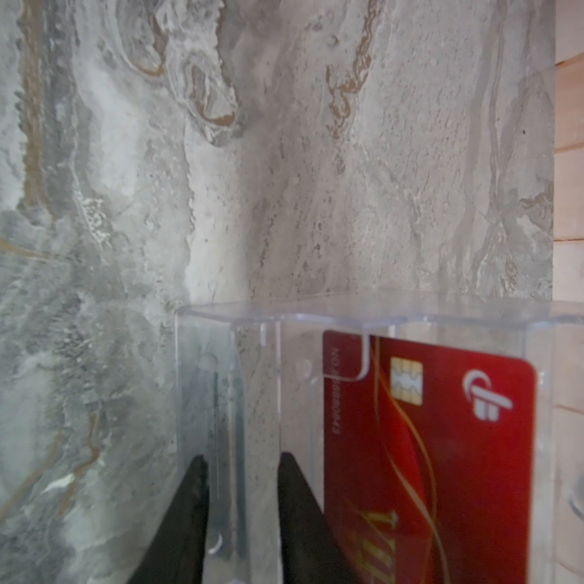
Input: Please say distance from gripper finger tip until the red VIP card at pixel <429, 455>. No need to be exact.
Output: Around 0.05 m, I'd say.
